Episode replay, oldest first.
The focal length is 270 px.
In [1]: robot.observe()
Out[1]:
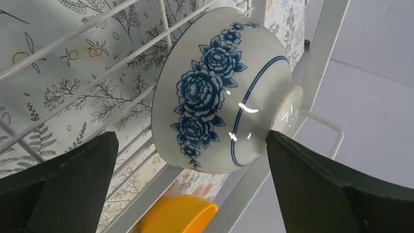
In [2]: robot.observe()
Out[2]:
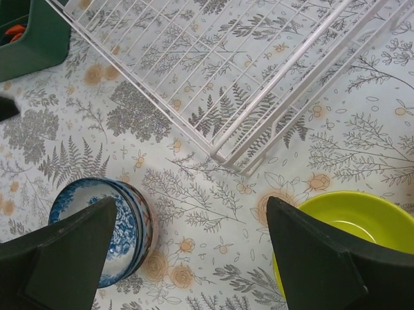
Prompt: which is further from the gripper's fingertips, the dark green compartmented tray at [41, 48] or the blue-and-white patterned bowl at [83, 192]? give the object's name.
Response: the dark green compartmented tray

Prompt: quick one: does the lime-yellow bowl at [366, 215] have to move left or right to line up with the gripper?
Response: left

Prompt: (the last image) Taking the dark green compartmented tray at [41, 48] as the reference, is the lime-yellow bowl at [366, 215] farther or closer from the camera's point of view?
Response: closer

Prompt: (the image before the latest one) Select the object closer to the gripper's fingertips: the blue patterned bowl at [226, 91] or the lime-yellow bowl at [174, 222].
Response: the blue patterned bowl

